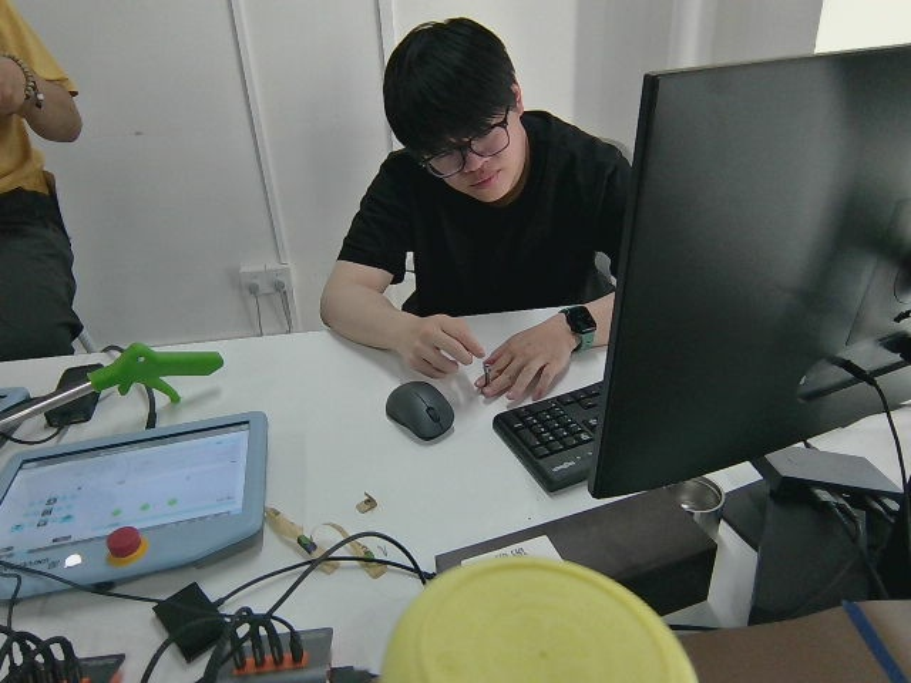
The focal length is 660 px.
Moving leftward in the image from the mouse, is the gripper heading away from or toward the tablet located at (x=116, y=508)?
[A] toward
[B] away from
[A]
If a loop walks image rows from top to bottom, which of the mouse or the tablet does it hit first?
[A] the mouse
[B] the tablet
[A]
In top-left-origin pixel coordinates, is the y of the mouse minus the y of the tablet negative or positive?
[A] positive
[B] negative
[B]
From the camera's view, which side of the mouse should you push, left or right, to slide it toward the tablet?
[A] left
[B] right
[B]
